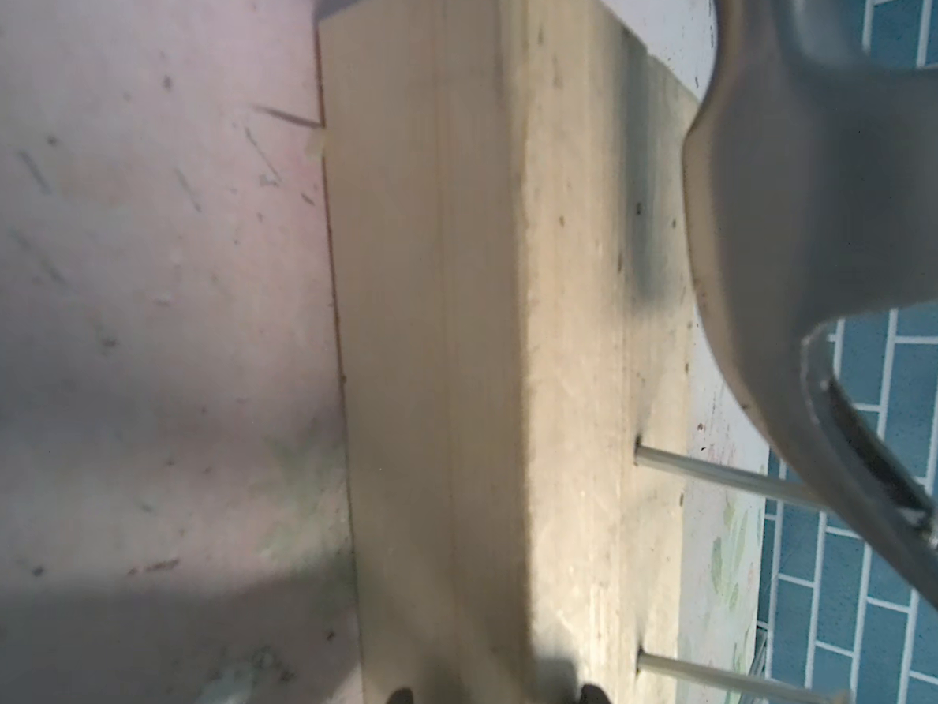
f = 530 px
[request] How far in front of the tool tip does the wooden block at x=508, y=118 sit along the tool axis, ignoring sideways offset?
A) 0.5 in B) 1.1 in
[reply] A
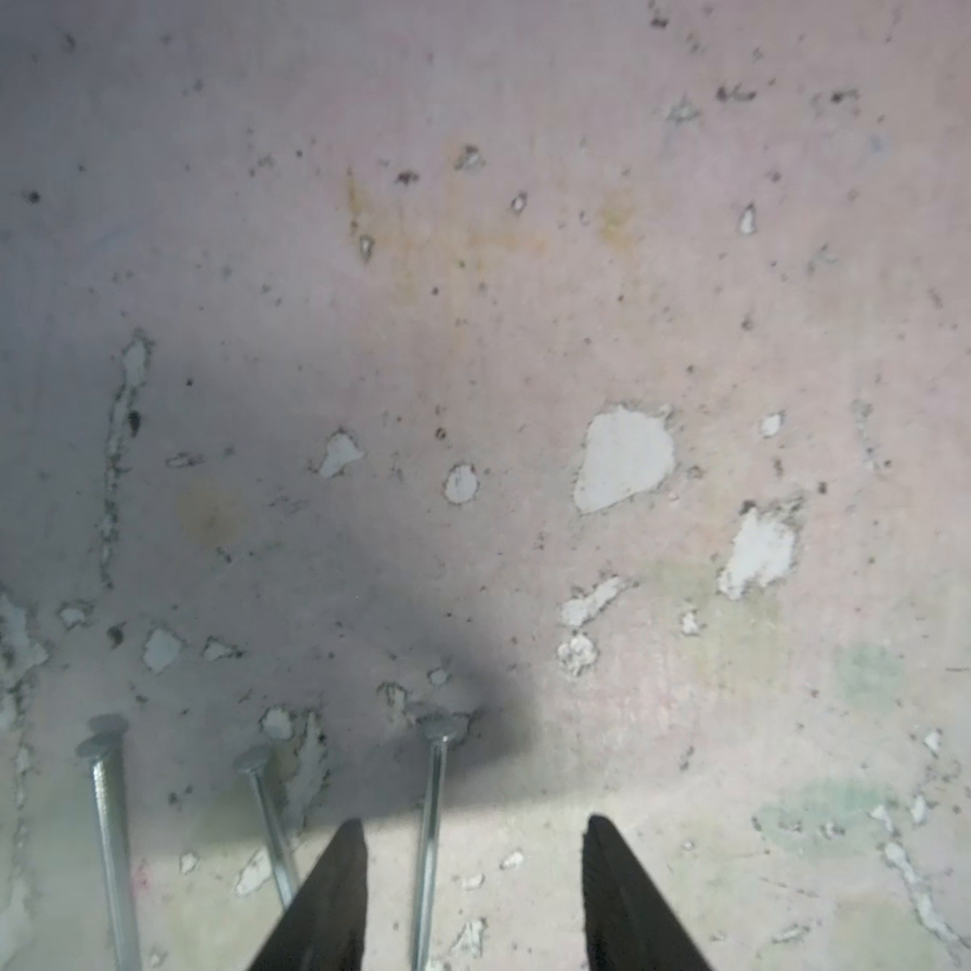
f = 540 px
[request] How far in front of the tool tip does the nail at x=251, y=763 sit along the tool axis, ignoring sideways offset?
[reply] 0.4 in
